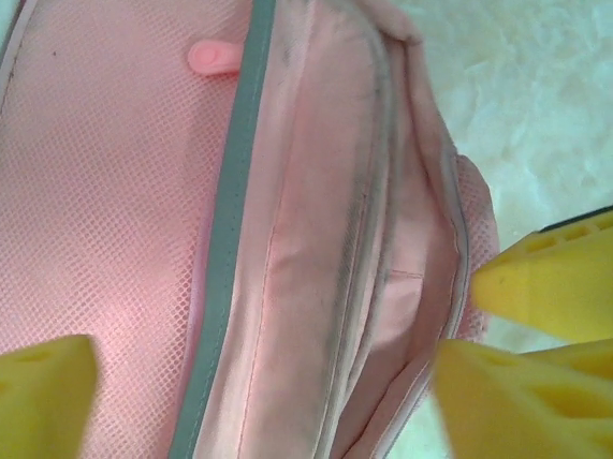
As seen from the wrist camera, should the teal strip at (x=218, y=277) be pushed left or right so that it lines up with the gripper?
right

In the image, should the bag at (x=222, y=186) move up or down to reach the teal strip at (x=218, y=277)?
down

Without moving the bag at (x=222, y=186), would the gripper need to be moved left to get in line with it?
Yes.

